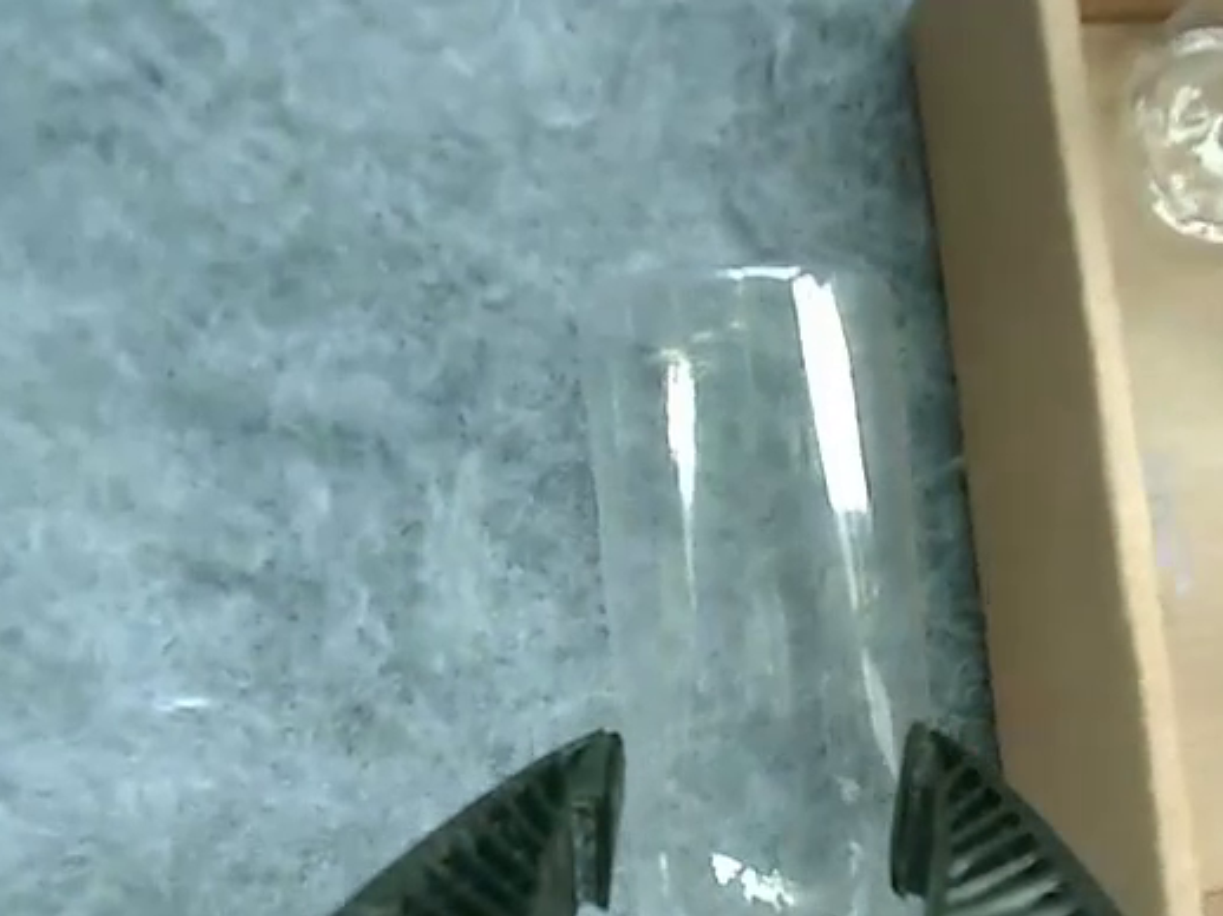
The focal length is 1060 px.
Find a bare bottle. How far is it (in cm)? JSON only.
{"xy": [756, 522], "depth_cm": 16.3}
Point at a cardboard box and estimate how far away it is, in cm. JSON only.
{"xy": [1063, 473], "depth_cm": 14.1}
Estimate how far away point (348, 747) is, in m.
0.150
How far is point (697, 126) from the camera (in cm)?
16.4
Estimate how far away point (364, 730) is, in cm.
15.1
